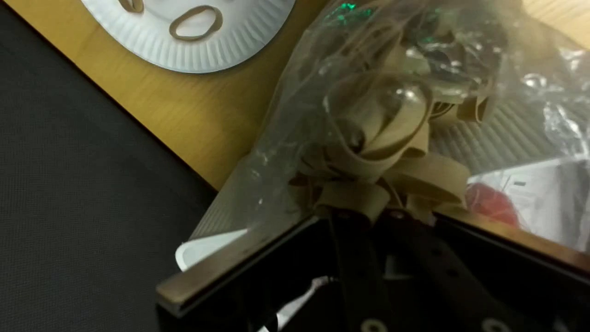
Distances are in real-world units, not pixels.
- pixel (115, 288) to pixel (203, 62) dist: 25.4 centimetres
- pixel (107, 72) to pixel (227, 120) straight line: 14.5 centimetres
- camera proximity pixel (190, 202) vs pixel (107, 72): Pixel (107, 72)
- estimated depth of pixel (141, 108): 40.0 centimetres
